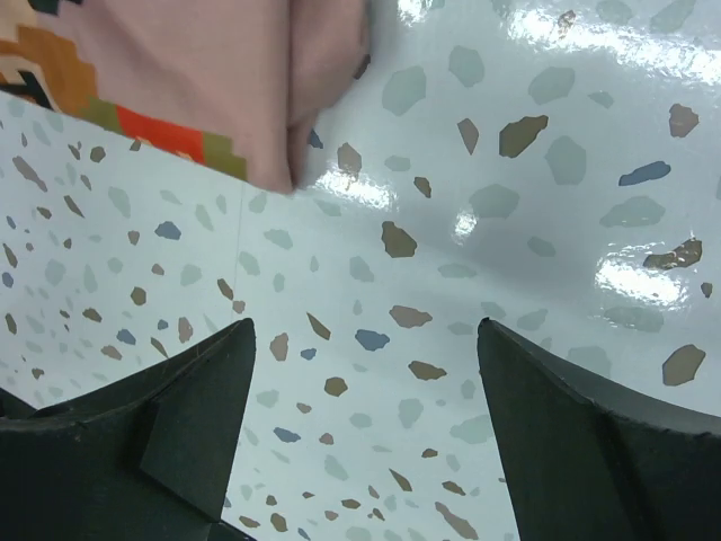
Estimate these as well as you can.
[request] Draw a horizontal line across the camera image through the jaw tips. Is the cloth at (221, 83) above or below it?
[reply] above
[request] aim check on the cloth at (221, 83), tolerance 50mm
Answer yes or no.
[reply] no
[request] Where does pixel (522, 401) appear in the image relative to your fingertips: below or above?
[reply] below
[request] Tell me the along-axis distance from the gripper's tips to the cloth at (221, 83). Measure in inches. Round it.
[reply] 4in
